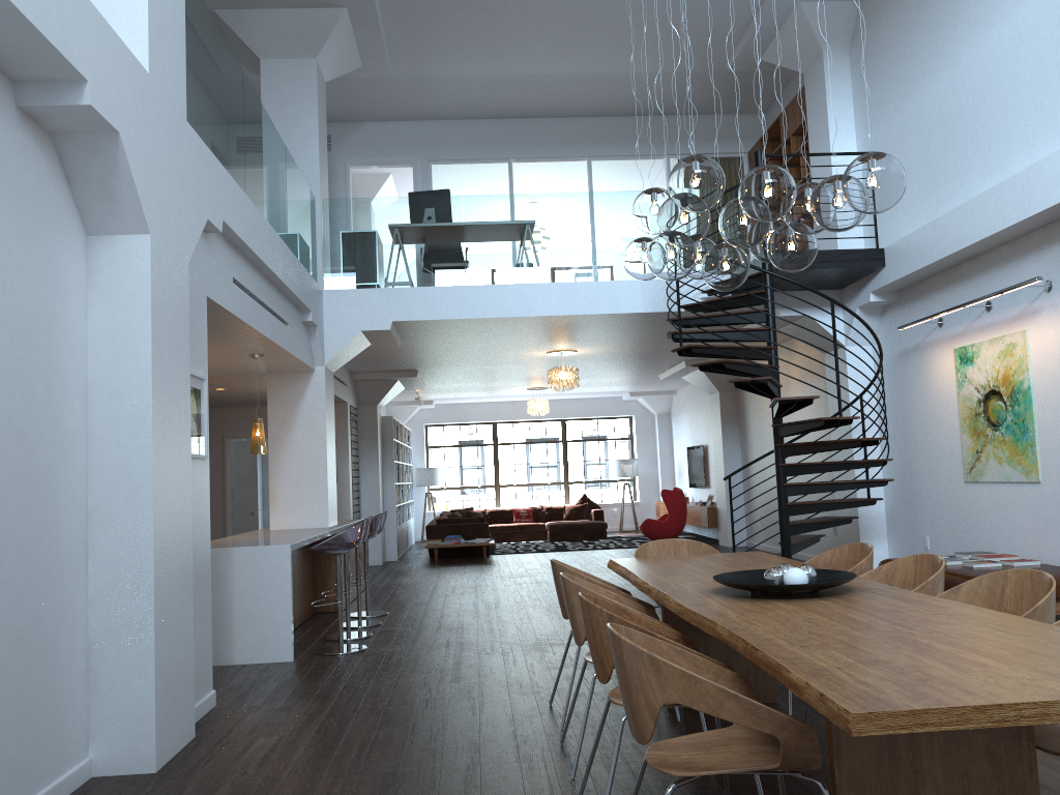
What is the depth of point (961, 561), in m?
7.217
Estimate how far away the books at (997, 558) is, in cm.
729.9
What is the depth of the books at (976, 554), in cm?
761.7
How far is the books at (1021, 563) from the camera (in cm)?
696.9
